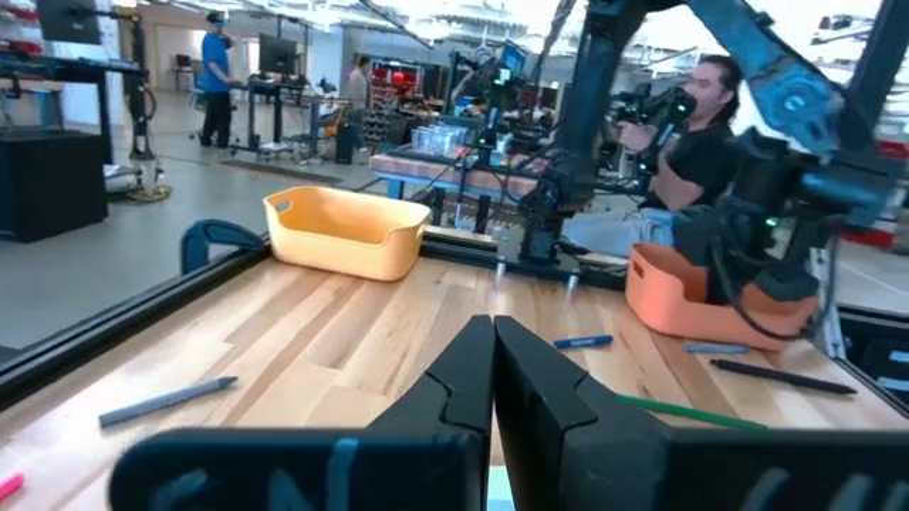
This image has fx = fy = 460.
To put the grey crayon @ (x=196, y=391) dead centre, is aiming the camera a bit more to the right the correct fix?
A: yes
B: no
B
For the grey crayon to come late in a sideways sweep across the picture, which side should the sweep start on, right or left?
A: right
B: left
A
